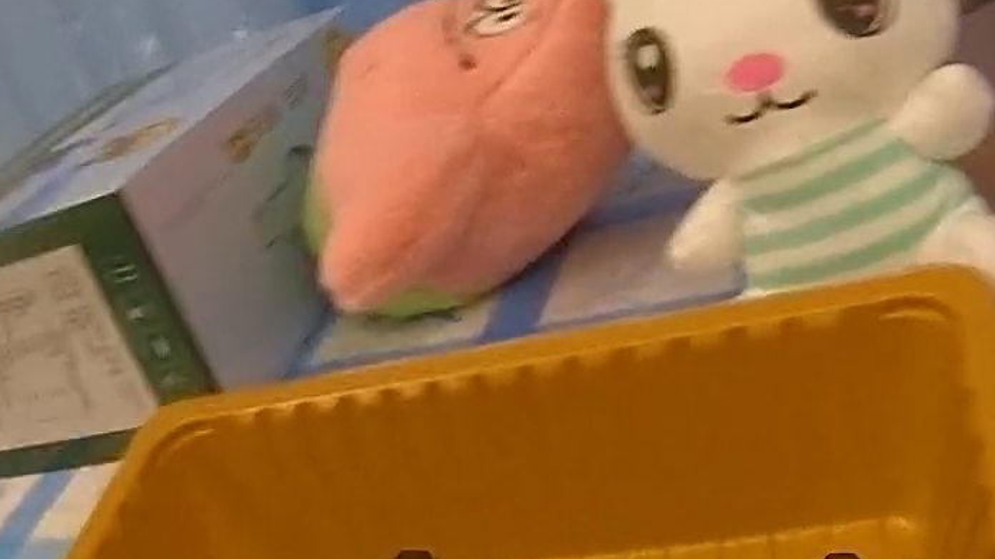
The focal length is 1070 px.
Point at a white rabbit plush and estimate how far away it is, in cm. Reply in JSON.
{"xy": [784, 43], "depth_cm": 32.2}
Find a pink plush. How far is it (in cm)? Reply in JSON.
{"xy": [473, 133], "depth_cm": 44.3}
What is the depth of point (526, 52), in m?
0.446
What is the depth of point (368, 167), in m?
0.441
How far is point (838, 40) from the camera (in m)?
0.318
